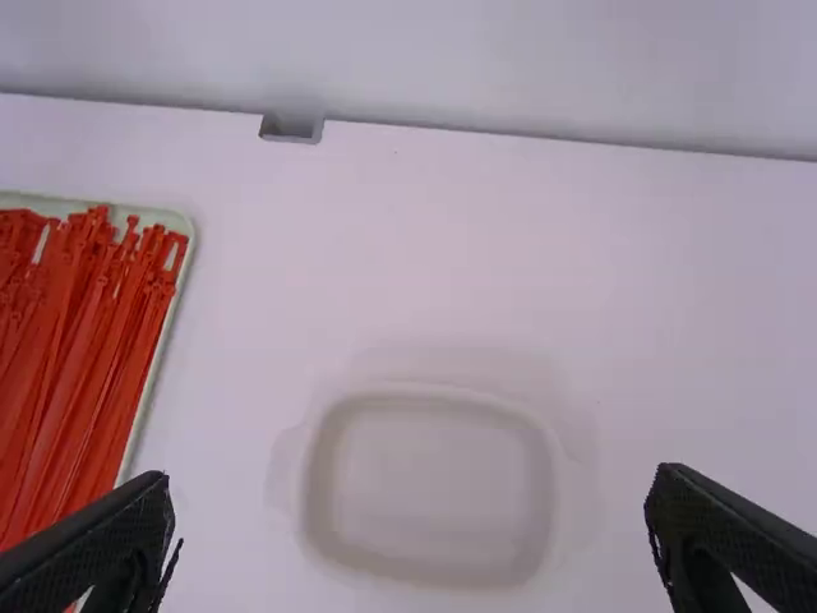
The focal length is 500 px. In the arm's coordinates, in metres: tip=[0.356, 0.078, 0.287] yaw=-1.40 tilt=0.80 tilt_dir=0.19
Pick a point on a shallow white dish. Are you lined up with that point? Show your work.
Shallow white dish: pixel (434, 492)
Where the gripper would land if it went straight down: (424, 494)
Offset right in the image ≈ 0.009 m
Offset up in the image ≈ 0.001 m
Image right, in the arm's axes = (cos(yaw), sin(yaw)) = (cos(-1.40), sin(-1.40)) = (0.170, -0.985)
Image up, in the arm's axes = (-sin(yaw), cos(yaw)) = (0.985, 0.170)
Move = offset right * image right + offset up * image up = 0.009 * (0.170, -0.985) + 0.001 * (0.985, 0.170) = (0.003, -0.009) m
Goal = tip + move = (0.356, 0.078) + (0.003, -0.009) = (0.359, 0.069) m
Length of the move = sqrt(0.003^2 + (-0.009)^2) = 0.009 m
Lined up (within 0.02 m)? 0.009 < 0.02, so yes
